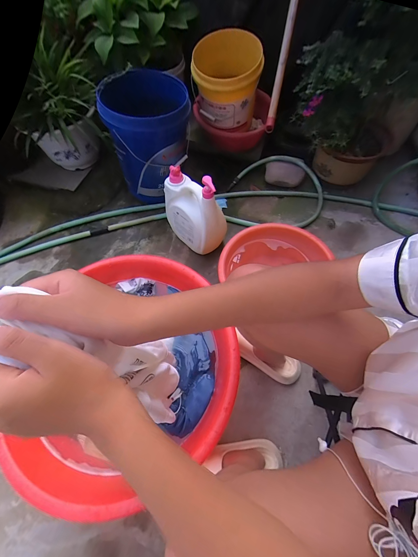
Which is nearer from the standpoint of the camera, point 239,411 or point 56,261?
point 239,411

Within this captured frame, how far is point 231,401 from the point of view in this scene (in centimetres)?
50.2

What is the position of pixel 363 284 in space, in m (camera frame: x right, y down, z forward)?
(0.159, 0.006, 0.240)

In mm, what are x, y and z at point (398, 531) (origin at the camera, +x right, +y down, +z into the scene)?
(179, 238, 220)

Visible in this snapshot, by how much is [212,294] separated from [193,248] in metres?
0.701

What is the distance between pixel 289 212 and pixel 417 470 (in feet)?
2.983

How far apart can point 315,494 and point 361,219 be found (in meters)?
0.945

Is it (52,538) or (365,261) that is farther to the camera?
(52,538)

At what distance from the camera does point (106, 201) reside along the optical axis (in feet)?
3.488

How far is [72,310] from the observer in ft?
0.578

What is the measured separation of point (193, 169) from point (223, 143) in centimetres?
18.3

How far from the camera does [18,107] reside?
2.750ft

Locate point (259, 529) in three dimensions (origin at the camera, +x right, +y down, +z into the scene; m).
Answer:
(0.036, 0.181, 0.169)

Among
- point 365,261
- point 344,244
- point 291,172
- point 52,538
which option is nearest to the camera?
point 365,261

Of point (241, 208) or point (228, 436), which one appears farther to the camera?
point (241, 208)

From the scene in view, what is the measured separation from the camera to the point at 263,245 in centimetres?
82.7

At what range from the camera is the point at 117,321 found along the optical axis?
0.618 feet

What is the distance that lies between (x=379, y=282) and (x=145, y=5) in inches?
52.05

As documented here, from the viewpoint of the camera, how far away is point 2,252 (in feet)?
3.036

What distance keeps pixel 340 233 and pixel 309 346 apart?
71.1 cm

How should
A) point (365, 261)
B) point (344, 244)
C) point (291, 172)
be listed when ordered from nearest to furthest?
point (365, 261) → point (344, 244) → point (291, 172)

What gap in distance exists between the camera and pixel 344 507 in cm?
27.4

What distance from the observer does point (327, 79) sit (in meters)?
0.731
